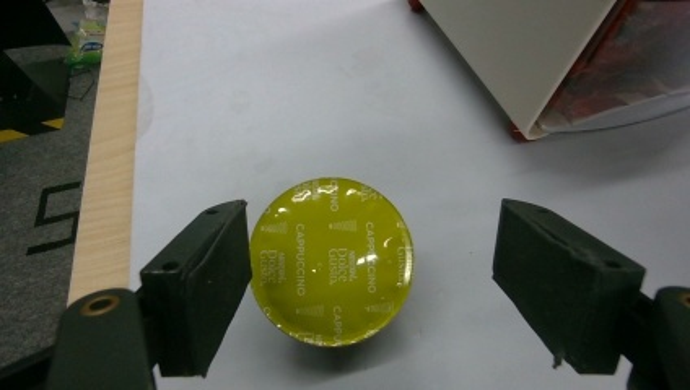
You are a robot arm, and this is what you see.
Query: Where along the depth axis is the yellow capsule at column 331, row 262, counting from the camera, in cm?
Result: 11.1 cm
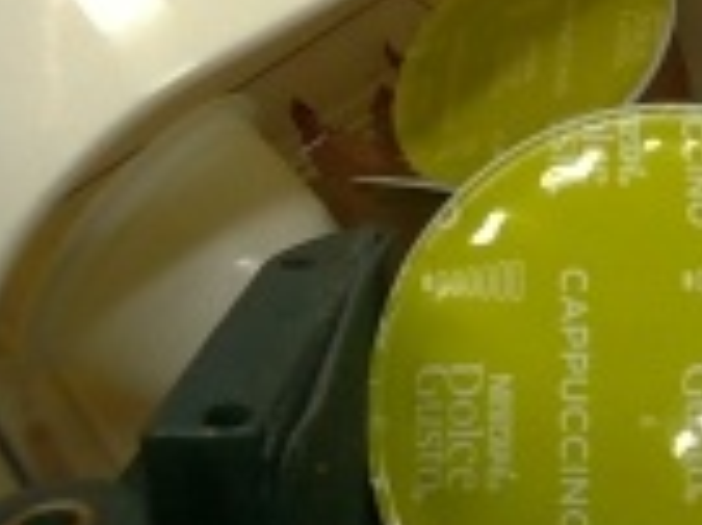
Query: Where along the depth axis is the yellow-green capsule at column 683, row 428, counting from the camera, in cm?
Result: 7.8 cm
